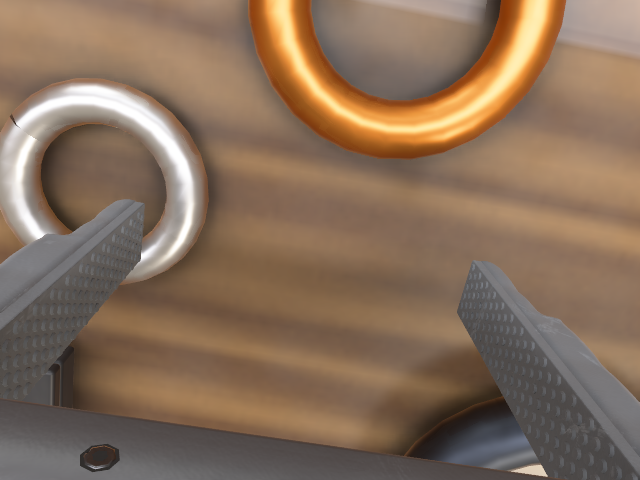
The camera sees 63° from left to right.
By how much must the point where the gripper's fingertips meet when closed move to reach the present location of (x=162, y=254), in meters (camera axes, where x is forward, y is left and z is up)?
(0.018, 0.063, 0.002)

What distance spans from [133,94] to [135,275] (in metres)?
0.076

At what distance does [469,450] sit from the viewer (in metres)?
0.249

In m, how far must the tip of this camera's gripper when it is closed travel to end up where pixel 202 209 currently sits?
0.052

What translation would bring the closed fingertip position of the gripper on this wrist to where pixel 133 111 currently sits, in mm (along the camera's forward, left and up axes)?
(-3, 68, 58)

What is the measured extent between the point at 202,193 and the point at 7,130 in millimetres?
79

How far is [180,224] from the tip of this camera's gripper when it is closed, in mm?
57

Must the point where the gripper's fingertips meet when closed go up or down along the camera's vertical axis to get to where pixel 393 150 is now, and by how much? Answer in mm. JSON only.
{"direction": "up", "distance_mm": 43}

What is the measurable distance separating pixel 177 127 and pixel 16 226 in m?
0.081

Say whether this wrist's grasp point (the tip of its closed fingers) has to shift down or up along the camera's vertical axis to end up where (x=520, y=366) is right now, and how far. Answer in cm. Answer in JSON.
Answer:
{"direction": "down", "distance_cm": 3.0}

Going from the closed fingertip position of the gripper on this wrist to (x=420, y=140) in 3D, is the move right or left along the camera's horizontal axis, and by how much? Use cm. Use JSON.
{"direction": "right", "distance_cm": 4.4}

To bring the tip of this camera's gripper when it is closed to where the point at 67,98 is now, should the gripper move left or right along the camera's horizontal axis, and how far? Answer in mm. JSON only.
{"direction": "left", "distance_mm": 93}

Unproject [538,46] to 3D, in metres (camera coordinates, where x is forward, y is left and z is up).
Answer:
(0.193, -0.080, 0.071)

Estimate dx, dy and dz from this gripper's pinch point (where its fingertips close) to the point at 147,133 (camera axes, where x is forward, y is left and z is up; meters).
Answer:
(0.000, 0.063, 0.050)

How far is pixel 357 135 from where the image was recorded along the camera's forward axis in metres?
0.204

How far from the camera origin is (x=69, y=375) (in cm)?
25.1

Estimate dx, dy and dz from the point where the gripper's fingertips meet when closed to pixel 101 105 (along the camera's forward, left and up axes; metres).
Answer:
(-0.003, 0.080, 0.060)

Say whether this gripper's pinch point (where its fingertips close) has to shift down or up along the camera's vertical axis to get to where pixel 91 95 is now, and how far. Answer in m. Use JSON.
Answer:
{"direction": "up", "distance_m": 0.064}

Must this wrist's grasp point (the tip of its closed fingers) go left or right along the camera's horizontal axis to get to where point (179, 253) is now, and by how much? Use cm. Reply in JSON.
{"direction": "left", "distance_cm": 5.6}

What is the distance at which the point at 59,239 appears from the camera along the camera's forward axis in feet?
0.501
